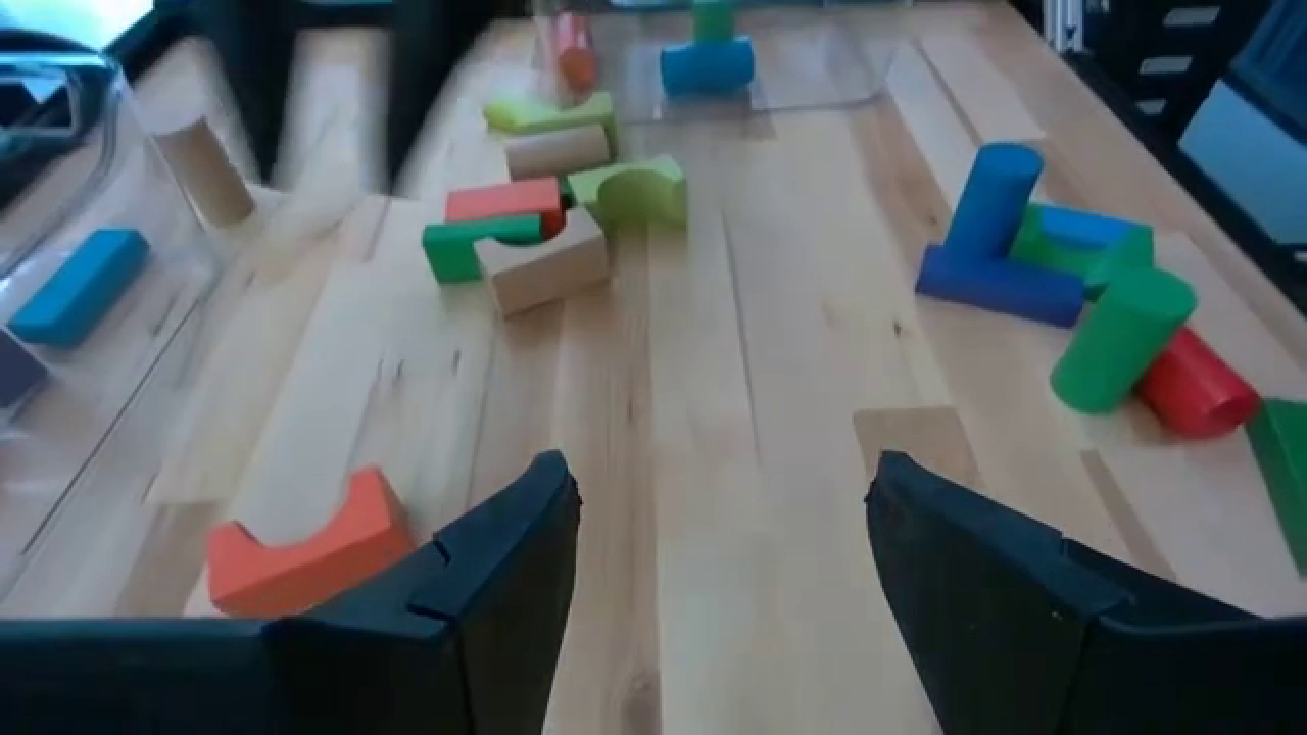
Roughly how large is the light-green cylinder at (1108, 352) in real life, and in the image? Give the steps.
True size: about 6.4 cm
Edge pixels: (1068, 404), (1169, 274)
Size in pixels = sqrt((1169 - 1068)^2 + (404 - 274)^2) = 165 px
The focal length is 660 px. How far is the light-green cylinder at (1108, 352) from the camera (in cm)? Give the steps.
Distance from the camera = focal length * true size / size in pixels = 660 * 6.4 / 165 = 25.6 cm
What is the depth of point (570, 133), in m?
0.395
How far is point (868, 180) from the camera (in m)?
0.403
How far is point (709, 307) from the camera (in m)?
0.336
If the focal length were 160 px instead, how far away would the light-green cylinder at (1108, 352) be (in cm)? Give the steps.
Distance from the camera = focal length * true size / size in pixels = 160 * 6.4 / 165 = 6.2 cm
